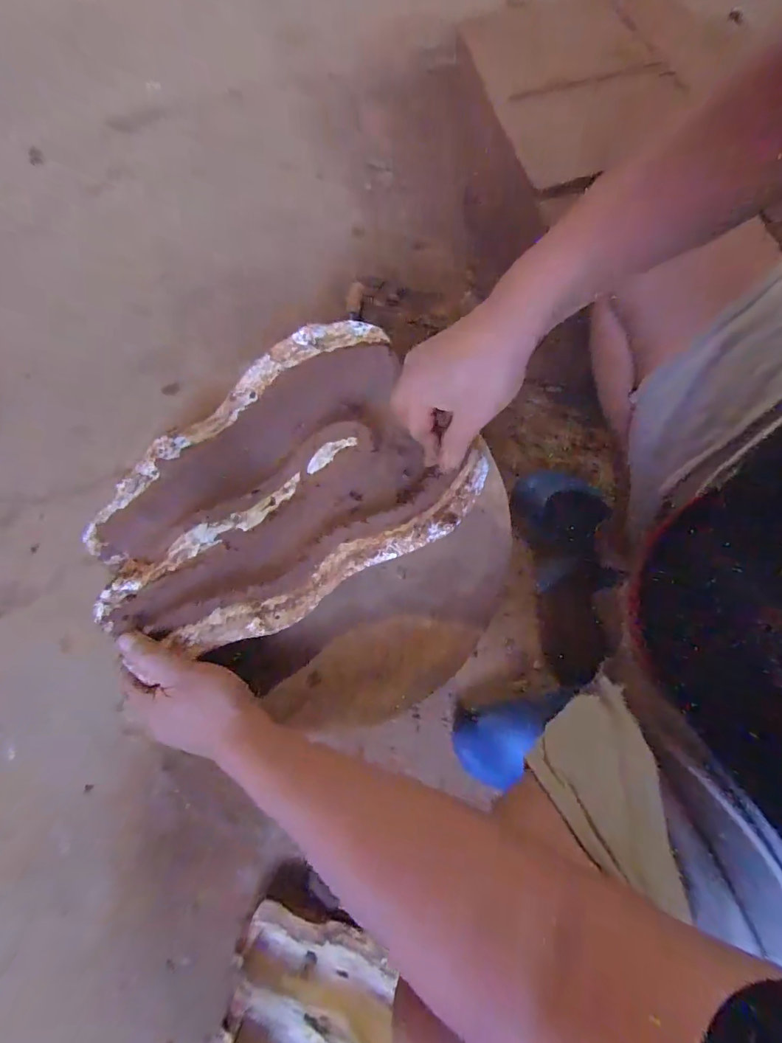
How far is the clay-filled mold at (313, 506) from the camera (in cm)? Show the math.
Edge pixels: (93, 613), (397, 368)
Physical size: about 35.3 cm
Size in the image = sqrt((397 - 93)^2 + (613 - 368)^2) = 390 px
Focal length: about 440 px
Distance from the camera = focal length * physical size / size in the image = 440 * 35.3 / 390 = 39.8 cm
